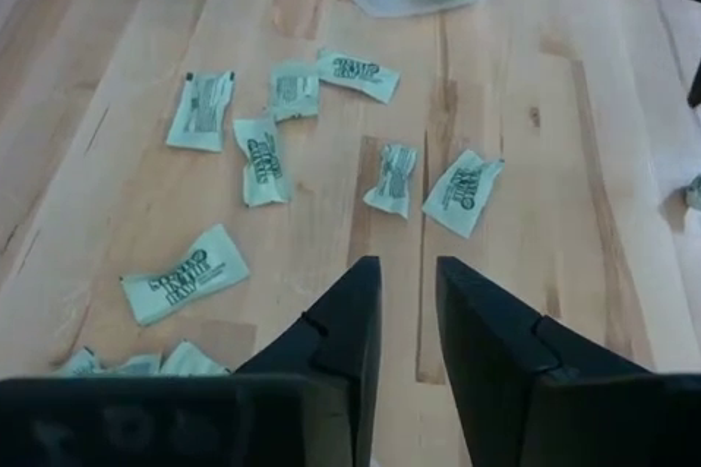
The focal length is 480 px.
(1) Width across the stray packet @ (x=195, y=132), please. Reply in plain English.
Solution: The estimated width of the stray packet @ (x=195, y=132) is 2.9cm.
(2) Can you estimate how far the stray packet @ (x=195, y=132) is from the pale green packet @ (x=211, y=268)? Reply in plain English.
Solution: The stray packet @ (x=195, y=132) lies at a distance from the pale green packet @ (x=211, y=268) of about 9.2cm.
